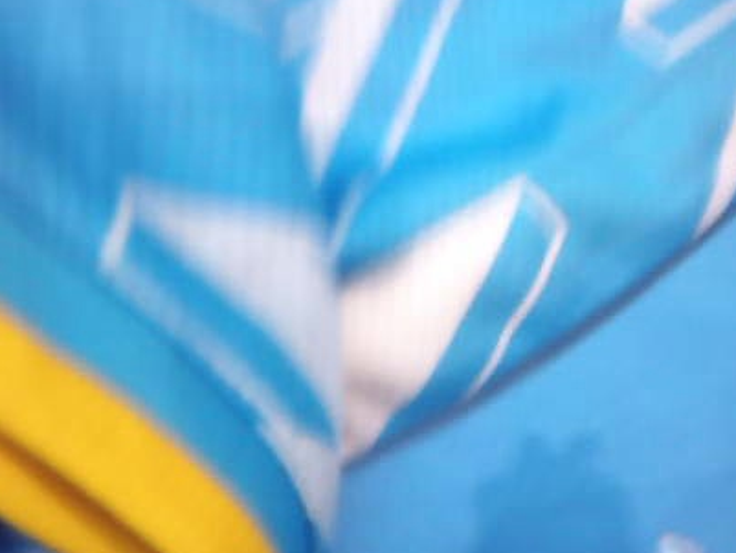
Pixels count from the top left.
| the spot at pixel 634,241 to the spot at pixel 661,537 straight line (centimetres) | 6.0 |
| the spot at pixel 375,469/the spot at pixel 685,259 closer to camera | spot at pixel 375,469 |
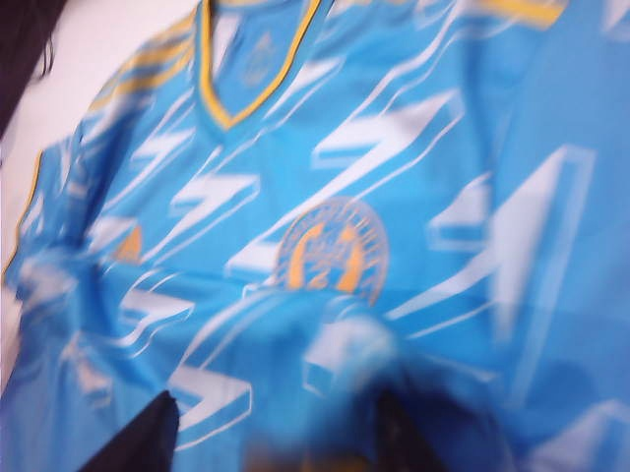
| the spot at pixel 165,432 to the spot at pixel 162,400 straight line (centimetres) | 0.9 |
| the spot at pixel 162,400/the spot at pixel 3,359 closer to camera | spot at pixel 162,400 |
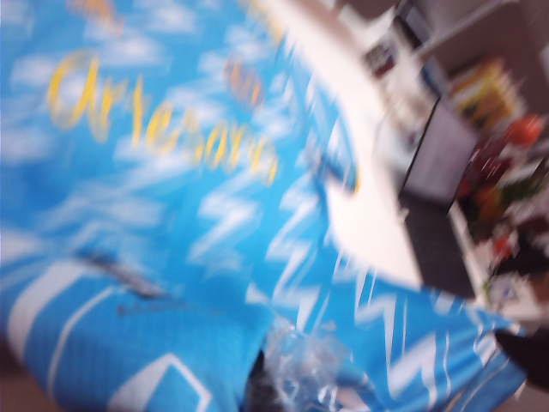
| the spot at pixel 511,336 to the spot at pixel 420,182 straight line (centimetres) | 52.7 |
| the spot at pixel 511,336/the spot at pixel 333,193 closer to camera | spot at pixel 511,336 |
